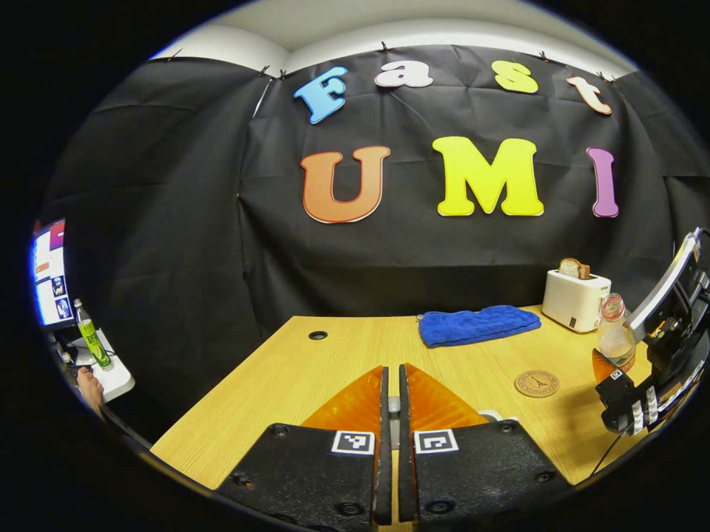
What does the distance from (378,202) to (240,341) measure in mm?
731

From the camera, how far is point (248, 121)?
0.78 metres

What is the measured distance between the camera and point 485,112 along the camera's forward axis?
1.829ft

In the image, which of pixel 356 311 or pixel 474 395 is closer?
pixel 474 395

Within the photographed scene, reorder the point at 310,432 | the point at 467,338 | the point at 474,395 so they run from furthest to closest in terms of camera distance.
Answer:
the point at 467,338
the point at 474,395
the point at 310,432

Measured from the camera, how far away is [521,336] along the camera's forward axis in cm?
46.6

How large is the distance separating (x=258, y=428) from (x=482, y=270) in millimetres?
702

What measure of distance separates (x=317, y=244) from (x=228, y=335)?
485mm

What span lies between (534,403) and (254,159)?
113.9 cm

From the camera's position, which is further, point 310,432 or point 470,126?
point 470,126

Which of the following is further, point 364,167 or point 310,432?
point 364,167

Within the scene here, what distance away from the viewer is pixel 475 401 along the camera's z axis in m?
0.29

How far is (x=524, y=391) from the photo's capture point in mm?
268

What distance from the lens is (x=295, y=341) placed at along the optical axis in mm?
586

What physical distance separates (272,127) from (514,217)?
980mm

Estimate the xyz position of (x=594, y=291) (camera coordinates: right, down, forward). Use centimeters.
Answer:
(57.3, 6.9, 34.8)

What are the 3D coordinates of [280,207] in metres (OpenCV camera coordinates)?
(-0.263, -0.228, 0.771)

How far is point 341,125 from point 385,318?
784 millimetres

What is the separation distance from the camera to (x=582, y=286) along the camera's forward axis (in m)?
0.38

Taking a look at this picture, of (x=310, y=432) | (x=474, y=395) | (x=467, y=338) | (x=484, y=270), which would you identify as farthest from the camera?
(x=484, y=270)

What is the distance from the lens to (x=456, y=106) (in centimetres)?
58.8

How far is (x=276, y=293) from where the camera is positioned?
82.0 cm

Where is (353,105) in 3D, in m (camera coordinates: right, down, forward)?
(-0.037, -0.692, 0.705)
